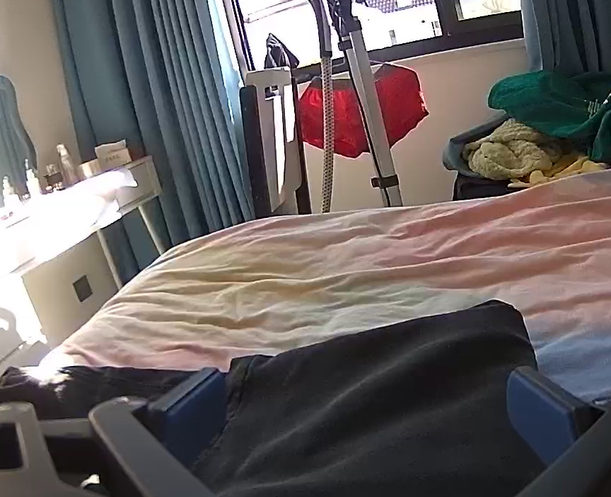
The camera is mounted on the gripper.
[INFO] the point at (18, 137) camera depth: 1.81 m
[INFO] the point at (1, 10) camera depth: 1.77 m
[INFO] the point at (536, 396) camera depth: 0.11 m
